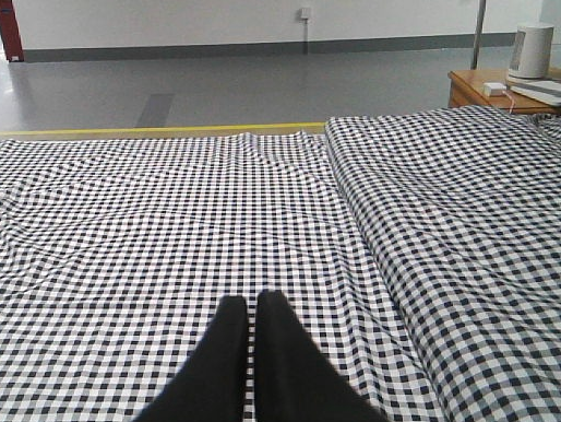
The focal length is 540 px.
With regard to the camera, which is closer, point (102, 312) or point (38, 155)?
point (102, 312)

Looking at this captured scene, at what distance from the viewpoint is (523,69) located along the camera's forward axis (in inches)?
74.85

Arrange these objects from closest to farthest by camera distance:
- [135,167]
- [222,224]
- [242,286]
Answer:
[242,286] → [222,224] → [135,167]

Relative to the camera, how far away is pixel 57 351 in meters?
0.748

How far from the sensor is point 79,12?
437.4 cm

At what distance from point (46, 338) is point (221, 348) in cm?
76.6

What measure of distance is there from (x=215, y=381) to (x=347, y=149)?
1196 millimetres

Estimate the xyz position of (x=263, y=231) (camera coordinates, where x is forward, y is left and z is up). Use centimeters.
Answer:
(104.2, 3.3, -3.9)

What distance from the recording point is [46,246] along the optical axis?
1.000 meters

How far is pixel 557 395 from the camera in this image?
22.87 inches

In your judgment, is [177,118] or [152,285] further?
[177,118]

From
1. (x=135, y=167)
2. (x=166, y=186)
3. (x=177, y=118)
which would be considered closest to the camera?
(x=166, y=186)

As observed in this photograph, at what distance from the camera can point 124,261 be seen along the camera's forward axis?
952 mm

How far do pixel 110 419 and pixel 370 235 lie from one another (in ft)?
1.733

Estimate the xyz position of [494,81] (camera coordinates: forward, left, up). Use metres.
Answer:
(1.914, -0.742, 0.450)

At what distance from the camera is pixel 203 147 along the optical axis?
1434 mm

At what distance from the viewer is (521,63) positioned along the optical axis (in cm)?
189.8

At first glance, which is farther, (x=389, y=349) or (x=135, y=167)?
(x=135, y=167)

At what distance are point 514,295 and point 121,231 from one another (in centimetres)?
69.4

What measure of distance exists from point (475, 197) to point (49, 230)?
81.3cm

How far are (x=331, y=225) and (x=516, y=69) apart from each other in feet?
4.047

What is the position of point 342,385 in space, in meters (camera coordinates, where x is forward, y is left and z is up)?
(0.091, -0.010, -0.029)

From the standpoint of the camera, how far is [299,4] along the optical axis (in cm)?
449.2
